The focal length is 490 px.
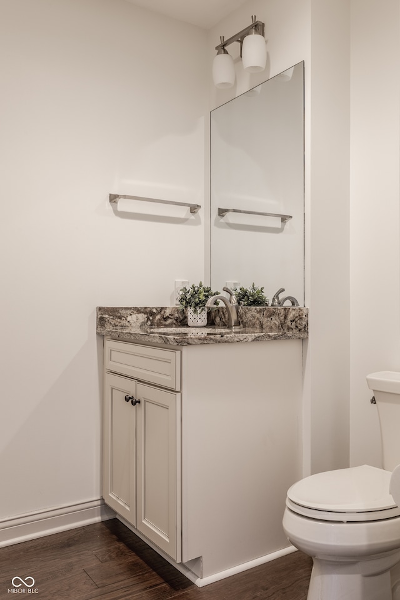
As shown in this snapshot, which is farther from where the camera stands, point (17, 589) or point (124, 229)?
point (124, 229)

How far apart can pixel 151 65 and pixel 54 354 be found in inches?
58.5

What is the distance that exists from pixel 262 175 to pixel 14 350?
4.41ft

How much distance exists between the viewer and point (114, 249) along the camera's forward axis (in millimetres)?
2318

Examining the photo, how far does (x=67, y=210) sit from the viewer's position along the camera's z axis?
219 centimetres

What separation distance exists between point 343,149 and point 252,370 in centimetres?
102

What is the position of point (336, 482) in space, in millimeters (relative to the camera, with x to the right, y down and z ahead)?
(424, 566, 1515)

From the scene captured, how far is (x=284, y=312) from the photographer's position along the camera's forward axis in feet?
6.66

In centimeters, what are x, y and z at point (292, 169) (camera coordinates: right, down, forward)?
(39, -55, 207)

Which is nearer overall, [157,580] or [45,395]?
[157,580]

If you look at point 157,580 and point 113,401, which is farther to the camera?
point 113,401

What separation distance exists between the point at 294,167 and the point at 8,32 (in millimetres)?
1330

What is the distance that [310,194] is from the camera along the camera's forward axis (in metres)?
1.97

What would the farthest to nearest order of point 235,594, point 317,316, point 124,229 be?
point 124,229
point 317,316
point 235,594

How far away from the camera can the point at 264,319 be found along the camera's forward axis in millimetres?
2145

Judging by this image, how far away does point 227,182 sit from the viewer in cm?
246

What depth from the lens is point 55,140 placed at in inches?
85.0

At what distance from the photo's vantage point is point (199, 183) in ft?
8.49

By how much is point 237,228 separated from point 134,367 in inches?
34.7

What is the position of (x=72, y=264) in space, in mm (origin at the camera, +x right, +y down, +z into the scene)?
(-574, -159, 2201)

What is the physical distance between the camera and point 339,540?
51.6 inches

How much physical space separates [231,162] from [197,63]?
61 cm

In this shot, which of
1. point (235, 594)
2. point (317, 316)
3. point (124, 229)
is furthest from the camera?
point (124, 229)
